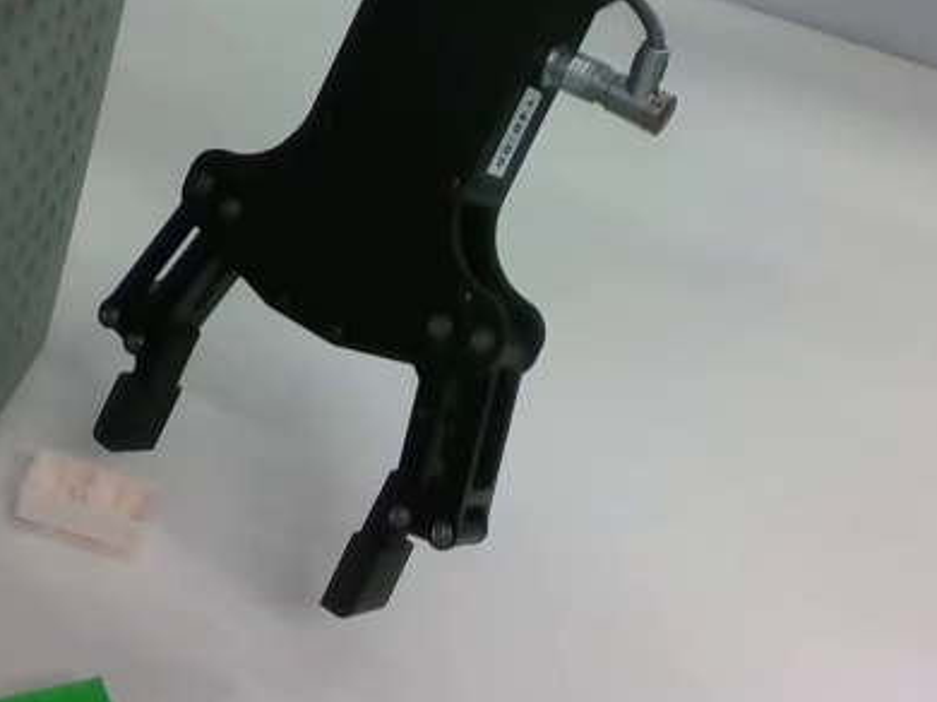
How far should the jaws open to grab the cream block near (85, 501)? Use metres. Roughly 0.019 m.
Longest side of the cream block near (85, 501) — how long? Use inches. Somewhere around 1.2 in.
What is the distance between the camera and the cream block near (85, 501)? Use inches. Estimated at 13.9 in.
